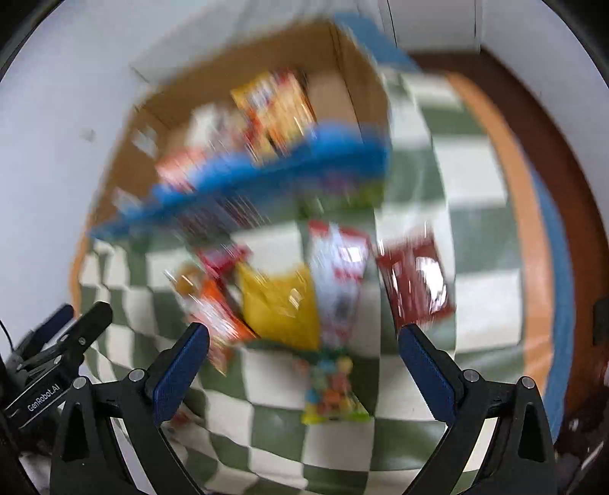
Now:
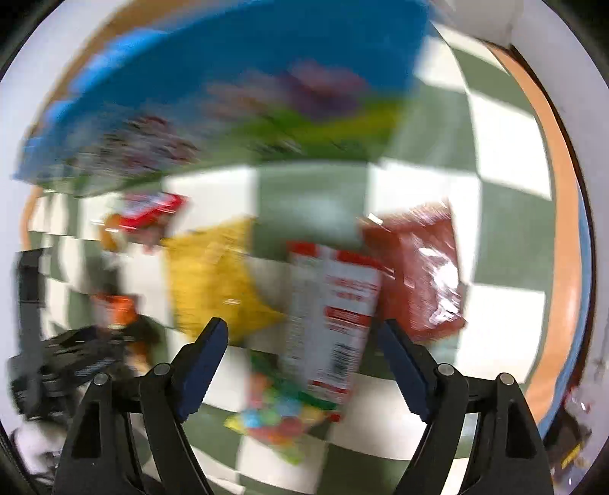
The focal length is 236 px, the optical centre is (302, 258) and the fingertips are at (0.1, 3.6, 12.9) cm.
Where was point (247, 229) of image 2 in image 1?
[299, 269]
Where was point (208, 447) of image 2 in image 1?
[278, 449]
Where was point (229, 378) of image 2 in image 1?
[295, 383]
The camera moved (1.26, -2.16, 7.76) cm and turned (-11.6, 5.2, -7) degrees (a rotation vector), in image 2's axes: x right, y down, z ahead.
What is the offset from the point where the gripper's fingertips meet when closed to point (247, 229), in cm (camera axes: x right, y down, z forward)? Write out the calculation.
In image 1: (299, 269)
Lens distortion: small
With the camera's turn undone = (299, 269) rotated by (11.6, -5.2, 7) degrees = (279, 219)
Parallax in x = 279 - 247 = 32 px
Pixels from centre = 279 - 302 = -23 px
Depth = (focal length * move right - pixels from centre * move ahead) / parallax = (236 * 1.26 - (-23) * 7.76) / 32 = (297.36 - (-178.48)) / 32 = 475.84 / 32 = 14.9 cm
Right of the camera = (x - centre x) * depth / focal length = (247 - 302) * 14.9 / 236 = -3.5 cm
Down from the camera = (y - centre y) * depth / focal length = (229 - 258) * 14.9 / 236 = -1.8 cm
From the fingertips = (right, down, depth) - fingertips = (-3.5, -1.8, 14.9) - (0.1, 3.6, 12.9) = (-3.6, -5.4, 2.0) cm
Between the fingers? no
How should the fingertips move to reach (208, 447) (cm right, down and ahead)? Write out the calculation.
In image 1: (278, 449)
Lens distortion: too large to triangulate
Estimated depth ≈ 18.2 cm
Right of the camera ≈ -10.5 cm
Down from the camera ≈ 21.0 cm
From the fingertips = (right, down, depth) - fingertips = (-10.5, 21.0, 18.2) - (0.1, 3.6, 12.9) = (-10.6, 17.4, 5.3) cm
Between the fingers? no
